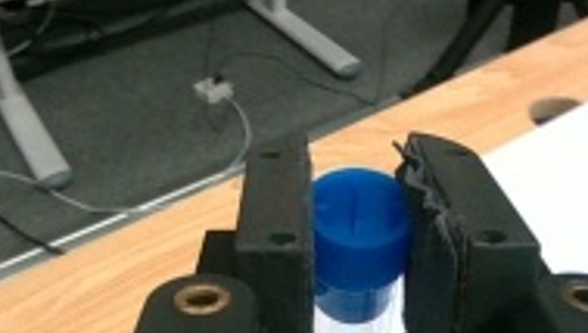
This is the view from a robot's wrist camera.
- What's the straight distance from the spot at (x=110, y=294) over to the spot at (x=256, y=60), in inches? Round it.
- 57 in.
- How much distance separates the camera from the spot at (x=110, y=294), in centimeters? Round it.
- 37 cm.
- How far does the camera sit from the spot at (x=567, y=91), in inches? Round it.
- 20 in.
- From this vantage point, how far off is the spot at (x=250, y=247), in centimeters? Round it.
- 7 cm.
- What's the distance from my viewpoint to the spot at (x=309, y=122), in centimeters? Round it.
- 154 cm.
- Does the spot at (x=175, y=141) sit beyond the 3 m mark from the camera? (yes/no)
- No.
